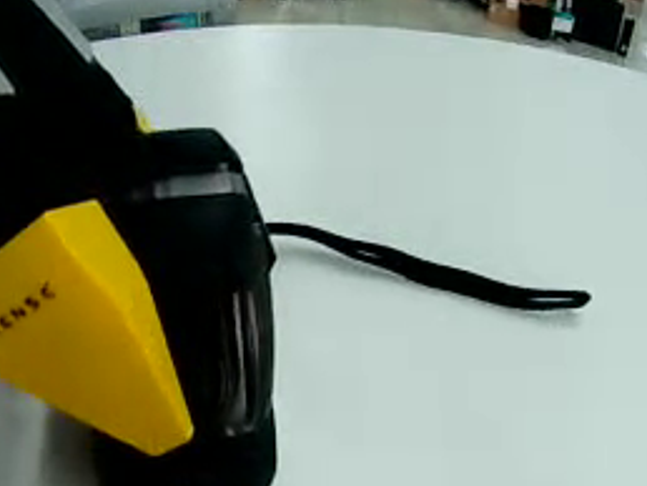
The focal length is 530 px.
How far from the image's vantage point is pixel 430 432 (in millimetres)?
161

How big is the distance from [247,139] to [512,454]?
22.7cm

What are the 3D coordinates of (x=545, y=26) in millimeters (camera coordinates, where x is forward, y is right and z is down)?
(3792, 1843, -1798)

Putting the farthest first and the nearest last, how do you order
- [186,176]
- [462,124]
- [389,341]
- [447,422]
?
[462,124]
[389,341]
[447,422]
[186,176]

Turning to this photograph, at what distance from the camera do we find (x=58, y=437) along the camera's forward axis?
5.62 inches

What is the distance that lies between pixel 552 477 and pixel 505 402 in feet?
0.11

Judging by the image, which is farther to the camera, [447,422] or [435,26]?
[435,26]

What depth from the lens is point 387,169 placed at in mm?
294

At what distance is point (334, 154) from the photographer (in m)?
0.30

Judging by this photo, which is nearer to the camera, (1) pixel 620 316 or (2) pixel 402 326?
(2) pixel 402 326

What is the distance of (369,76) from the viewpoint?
41.9 cm

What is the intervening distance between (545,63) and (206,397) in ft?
1.91

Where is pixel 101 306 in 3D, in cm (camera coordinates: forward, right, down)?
(7.6, -3.4, 0.9)

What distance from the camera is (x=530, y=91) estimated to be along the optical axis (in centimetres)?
45.1

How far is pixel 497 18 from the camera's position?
389.7cm

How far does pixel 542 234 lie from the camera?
261 millimetres

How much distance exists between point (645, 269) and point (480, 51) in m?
0.35

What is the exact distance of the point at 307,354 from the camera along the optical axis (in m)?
0.18

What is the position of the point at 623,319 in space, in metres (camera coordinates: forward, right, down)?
(0.218, 0.141, 0.028)

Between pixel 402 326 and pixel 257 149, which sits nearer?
pixel 402 326

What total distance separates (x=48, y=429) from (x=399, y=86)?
354 mm

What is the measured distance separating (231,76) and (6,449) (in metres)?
0.33

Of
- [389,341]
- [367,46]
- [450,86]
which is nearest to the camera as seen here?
[389,341]
